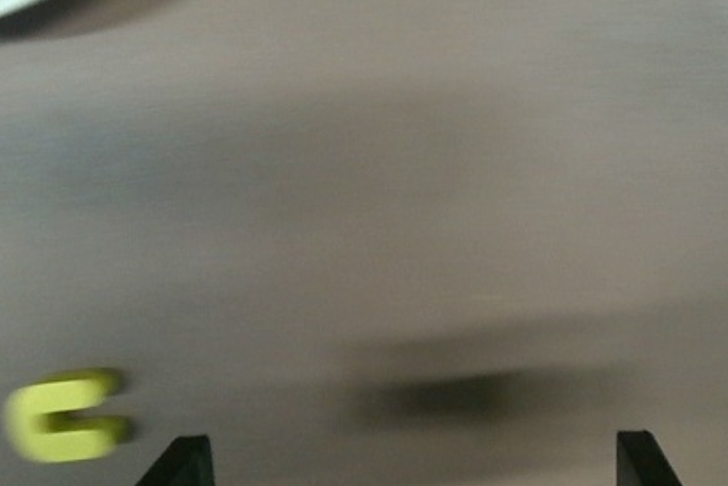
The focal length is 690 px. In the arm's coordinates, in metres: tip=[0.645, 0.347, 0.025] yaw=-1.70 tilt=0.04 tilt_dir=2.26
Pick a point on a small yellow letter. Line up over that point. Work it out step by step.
Small yellow letter: pixel (43, 430)
Spot straight below the gripper: (424, 390)
Offset right in the image ≈ -0.106 m
Offset up in the image ≈ -0.008 m
Image right, in the arm's axes = (cos(yaw), sin(yaw)) = (cos(-1.70), sin(-1.70)) = (-0.129, -0.992)
Image up, in the arm's axes = (-sin(yaw), cos(yaw)) = (0.992, -0.129)
Move = offset right × image right + offset up × image up = -0.106 × (-0.129, -0.992) + (-0.008) × (0.992, -0.129) = (0.006, 0.106) m
Goal = tip + move = (0.645, 0.347) + (0.006, 0.106) = (0.651, 0.453) m
Distance to move = √(0.006² + 0.106²) = 0.106 m
Lined up before the move (within 0.02 m)? 0.106 ≥ 0.02, so no
